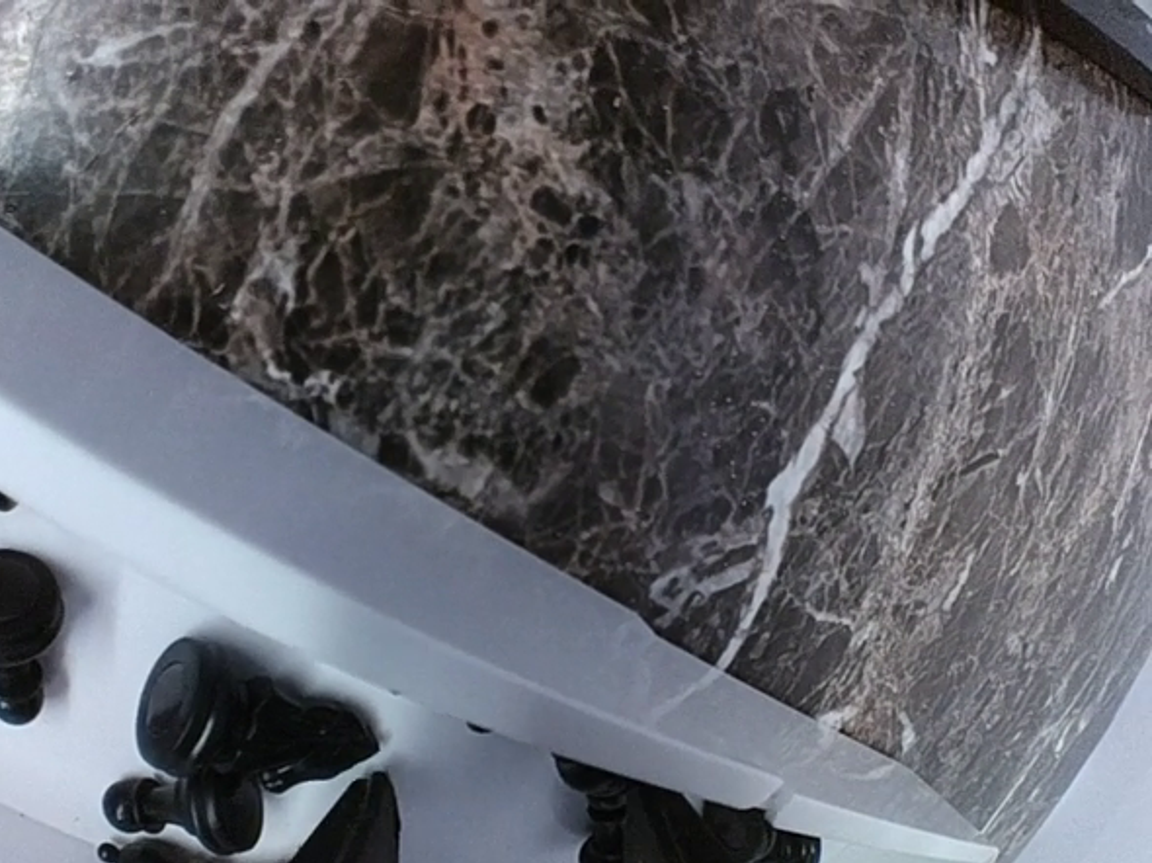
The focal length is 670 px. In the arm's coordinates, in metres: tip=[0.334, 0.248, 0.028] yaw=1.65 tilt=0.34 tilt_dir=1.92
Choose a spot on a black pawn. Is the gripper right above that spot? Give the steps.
Black pawn: at (217, 805)
Where the gripper would land: (494, 773)
Gap right in the picture ≈ -0.041 m
Gap up in the picture ≈ 0.015 m, ignoring height (the point only appears below the landing spot because of the viewpoint)
Picture right, in the arm's axes = (cos(yaw), sin(yaw)) = (cos(1.65), sin(1.65)) = (-0.079, 0.997)
Picture up, in the arm's axes = (-sin(yaw), cos(yaw)) = (-0.997, -0.079)
Move = gap right × picture right + gap up × picture up = -0.041 × (-0.079, 0.997) + 0.015 × (-0.997, -0.079) = (-0.012, -0.042) m
Goal = tip + move = (0.334, 0.248) + (-0.012, -0.042) = (0.322, 0.206) m
Length of the move = √((-0.012)² + (-0.042)²) = 0.044 m
Lined up (within 0.02 m)? 0.044 ≥ 0.02, so no
